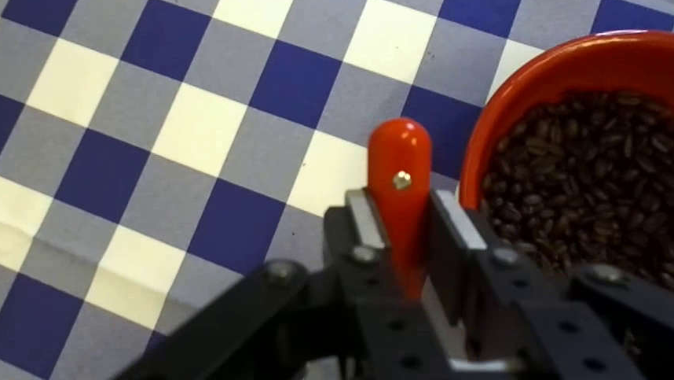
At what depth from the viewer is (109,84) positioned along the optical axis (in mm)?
326

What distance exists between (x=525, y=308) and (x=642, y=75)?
23.0cm

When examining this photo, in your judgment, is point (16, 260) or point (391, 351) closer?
point (391, 351)

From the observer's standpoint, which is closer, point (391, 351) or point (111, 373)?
point (391, 351)

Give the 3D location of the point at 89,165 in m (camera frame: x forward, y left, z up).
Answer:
(0.317, 0.140, 0.014)

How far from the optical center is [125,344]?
0.981 feet

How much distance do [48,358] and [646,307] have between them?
0.287 meters

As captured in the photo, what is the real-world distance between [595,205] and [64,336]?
0.283m

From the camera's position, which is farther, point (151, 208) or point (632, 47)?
point (151, 208)

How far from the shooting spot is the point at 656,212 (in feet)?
0.987

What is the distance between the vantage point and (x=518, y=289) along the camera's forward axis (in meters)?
0.117

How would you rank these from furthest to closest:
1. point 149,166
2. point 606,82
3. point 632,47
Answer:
point 149,166 → point 606,82 → point 632,47

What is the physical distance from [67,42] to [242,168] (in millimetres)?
134

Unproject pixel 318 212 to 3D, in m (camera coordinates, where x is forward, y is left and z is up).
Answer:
(0.312, 0.010, -0.012)

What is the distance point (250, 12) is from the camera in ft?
1.098

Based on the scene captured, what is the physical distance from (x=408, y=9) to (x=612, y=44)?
11.3 cm

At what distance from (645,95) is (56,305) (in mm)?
323

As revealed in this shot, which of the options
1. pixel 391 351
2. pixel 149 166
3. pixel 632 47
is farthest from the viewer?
pixel 149 166

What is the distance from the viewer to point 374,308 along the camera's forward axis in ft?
0.342

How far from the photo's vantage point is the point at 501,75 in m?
0.327

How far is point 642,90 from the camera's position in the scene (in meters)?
0.298

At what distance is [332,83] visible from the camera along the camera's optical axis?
326 mm

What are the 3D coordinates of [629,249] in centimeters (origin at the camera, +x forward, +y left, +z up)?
(29.8, -14.3, -2.9)
